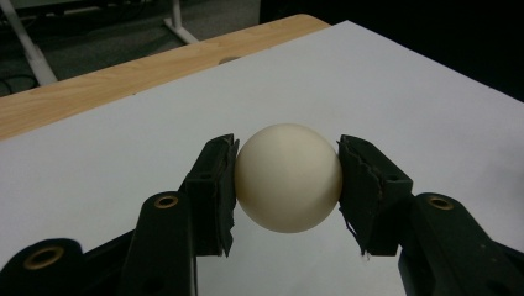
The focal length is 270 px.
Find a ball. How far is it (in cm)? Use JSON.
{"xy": [288, 169], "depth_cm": 8.4}
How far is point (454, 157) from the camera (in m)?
0.277
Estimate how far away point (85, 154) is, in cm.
22.6
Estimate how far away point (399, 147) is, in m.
0.278
